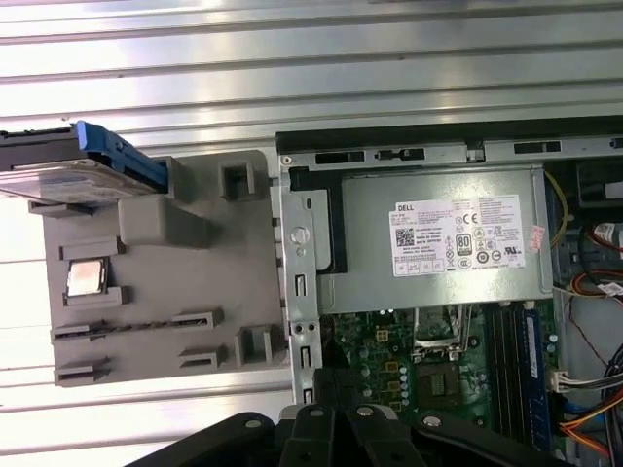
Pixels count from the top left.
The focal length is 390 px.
Input: Length of the straight line joining the surface at x=60, y=408 and the surface at x=162, y=320?
[A] 19 cm
[B] 13 cm
[C] 9 cm
[D] 6 cm
Output: B
Input: Length of the straight line joining the fixture @ x=195, y=282 and the surface at x=91, y=138?
[A] 34 cm
[B] 18 cm
[C] 10 cm
[D] 64 cm
Output: B
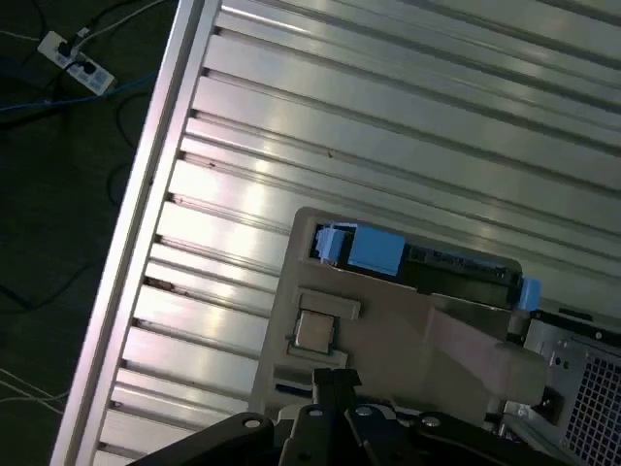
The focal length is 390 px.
Input: Length of the straight line joining the surface at x=158, y=170 and the small square chip @ x=312, y=331?
[A] 20 cm
[B] 11 cm
Output: A
Input: Length of the straight line joining the surface at x=207, y=299 and the surface at x=55, y=395?
[A] 62 cm
[B] 115 cm
Output: B
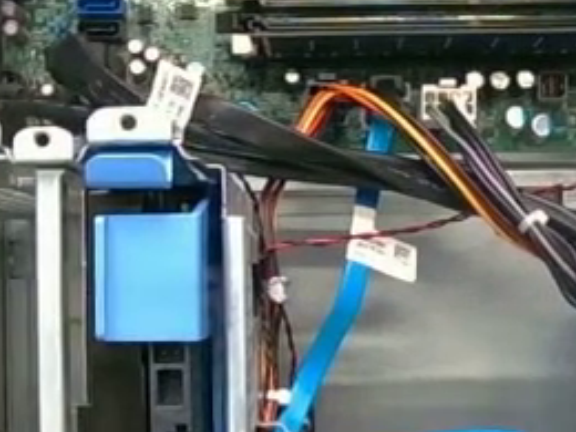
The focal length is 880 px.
Input: Length of the straight line joining the surface at x=116, y=171 and the surface at x=337, y=302?
[A] 6 cm
[B] 11 cm
[C] 20 cm
Output: B
Input: Length of the straight line joining the surface at x=453, y=145 and the surface at x=129, y=382?
[A] 5 cm
[B] 9 cm
[C] 14 cm
Output: C
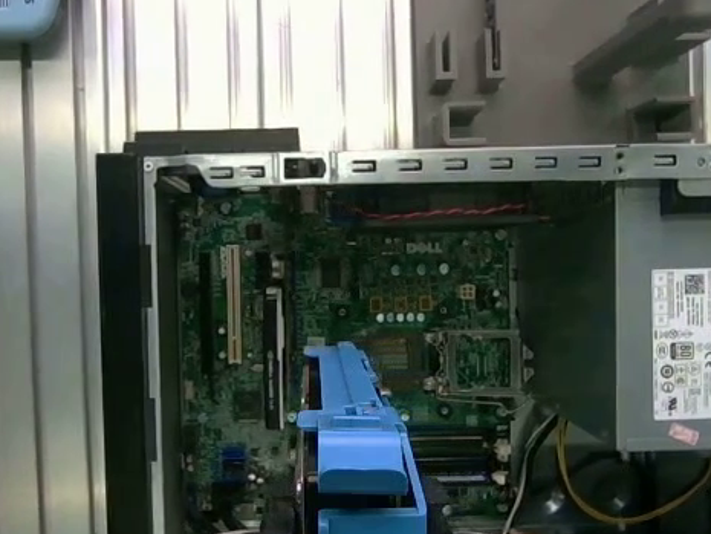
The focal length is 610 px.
Input: Length of the straight line joining the surface at x=156, y=303 and the surface at x=655, y=487?
[A] 293 cm
[B] 150 cm
[C] 77 cm
[D] 39 cm
Output: D
Input: Length of the straight line joining the grey power supply box @ x=688, y=311 and the surface at x=202, y=352?
[A] 16 cm
[B] 31 cm
[C] 60 cm
Output: B
